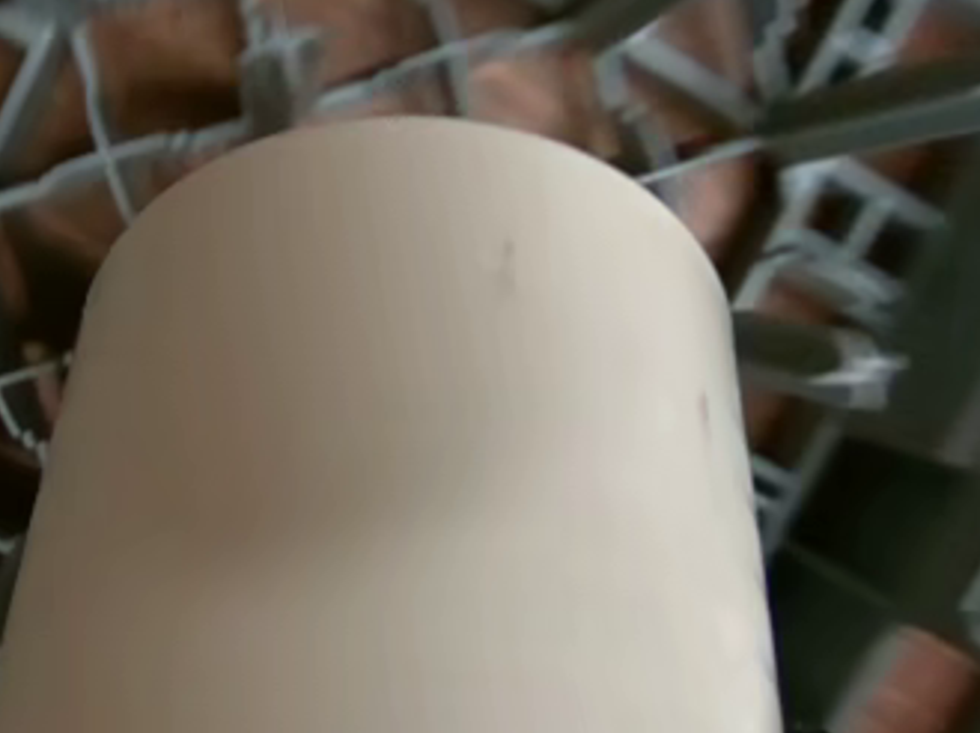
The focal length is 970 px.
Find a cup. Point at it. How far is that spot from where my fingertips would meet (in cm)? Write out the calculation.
Where the fingertips would meet: at (366, 730), depth ≈ 9.5 cm
Cup: at (388, 505), depth ≈ 6.7 cm
Forward = object depth - fingertip depth = 6.7 - 9.5 = -2.8 cm
Right of the fingertips ≈ 0.2 cm
Down from the fingertips ≈ -2.6 cm
Straight-line distance = √(forward² + right² + down²) = √((-2.8)² + 0.2² + (-2.6)²) = 3.8 cm
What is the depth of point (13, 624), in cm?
7.9
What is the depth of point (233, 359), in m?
0.08
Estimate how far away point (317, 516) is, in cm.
6.7
